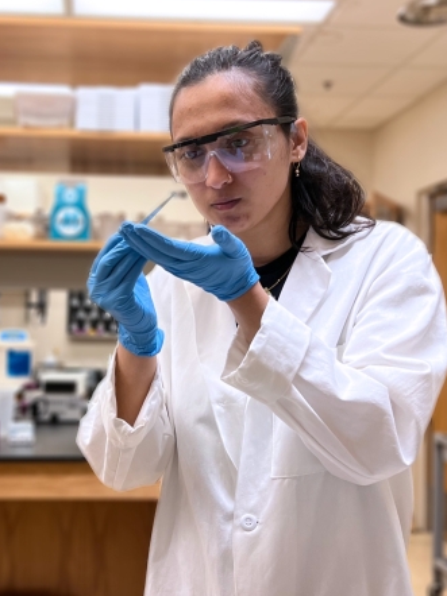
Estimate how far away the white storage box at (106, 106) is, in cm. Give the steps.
Edges: (75, 108), (137, 108)
Physical size ≈ 20.7 cm
Size in the image = 137 − 75 = 62 px
Focal length ≈ 750 px
Depth = focal length × physical size ÷ size in the image = 750 × 20.7 ÷ 62 = 250.4 cm
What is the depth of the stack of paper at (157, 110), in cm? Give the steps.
Edges: (155, 84), (155, 131)
Physical size ≈ 16.0 cm
Size in the image = 131 − 84 = 47 px
Depth = focal length × physical size ÷ size in the image = 750 × 16.0 ÷ 47 = 255.3 cm
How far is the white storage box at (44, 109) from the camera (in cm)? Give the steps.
Edges: (14, 108), (74, 110)
Physical size ≈ 20.0 cm
Size in the image = √((74 − 14)² + (110 − 108)²) = 60 px
Depth = focal length × physical size ÷ size in the image = 750 × 20.0 ÷ 60 = 250.0 cm
